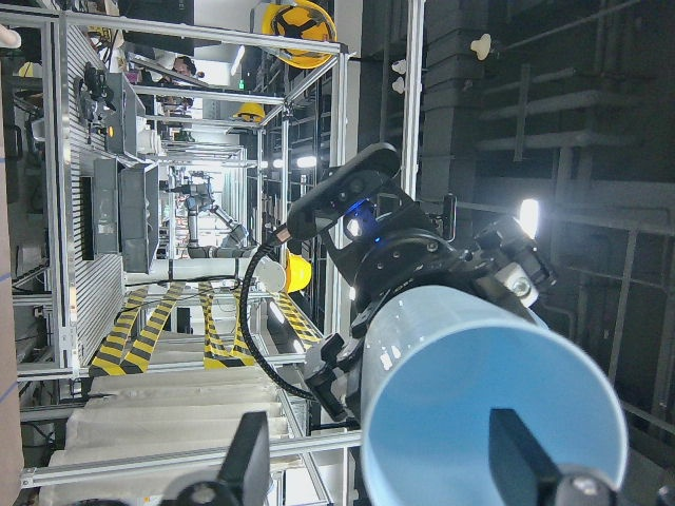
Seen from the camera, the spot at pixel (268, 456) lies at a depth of 151 millimetres.
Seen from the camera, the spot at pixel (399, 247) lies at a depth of 312 millimetres.
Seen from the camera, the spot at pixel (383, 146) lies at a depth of 337 millimetres.
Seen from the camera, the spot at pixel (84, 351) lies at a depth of 1667 millimetres.
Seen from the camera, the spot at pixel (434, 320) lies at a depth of 180 millimetres.
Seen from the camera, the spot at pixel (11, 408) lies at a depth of 999 millimetres.
